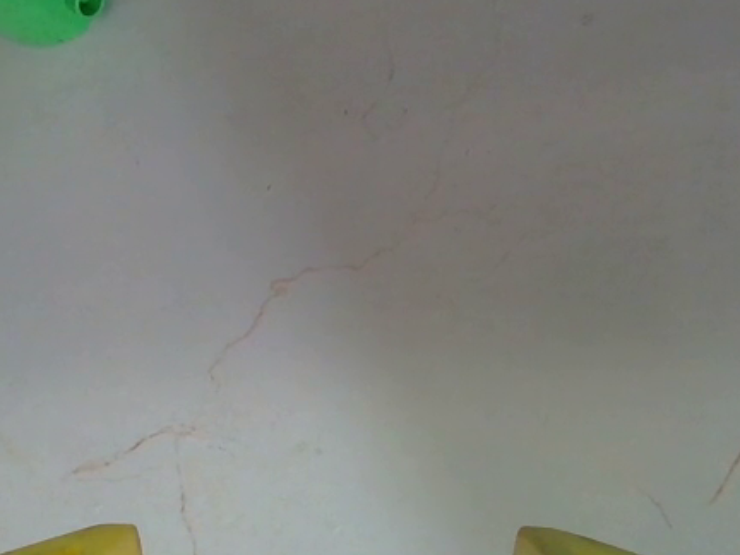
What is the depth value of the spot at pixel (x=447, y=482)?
The spot at pixel (x=447, y=482) sits about 150 millimeters away.
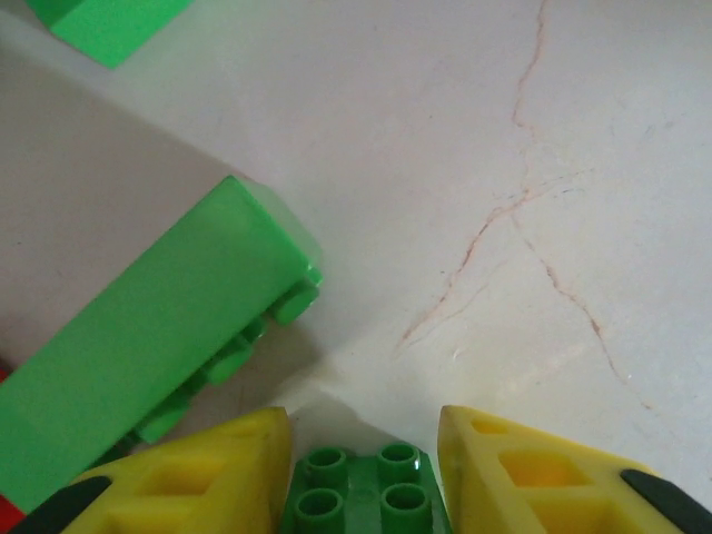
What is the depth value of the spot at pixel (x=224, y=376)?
The spot at pixel (x=224, y=376) sits about 74 millimeters away.
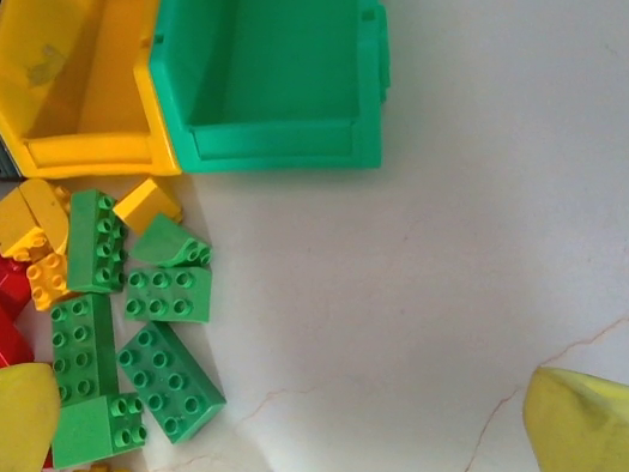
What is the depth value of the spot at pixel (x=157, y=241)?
The spot at pixel (x=157, y=241) sits about 272 millimeters away.
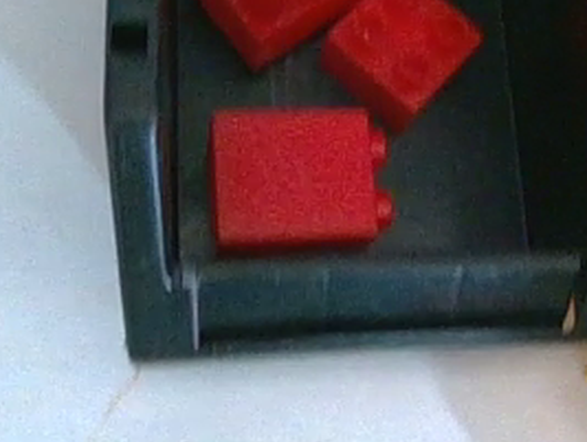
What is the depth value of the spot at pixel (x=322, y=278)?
The spot at pixel (x=322, y=278) sits about 193 millimeters away.
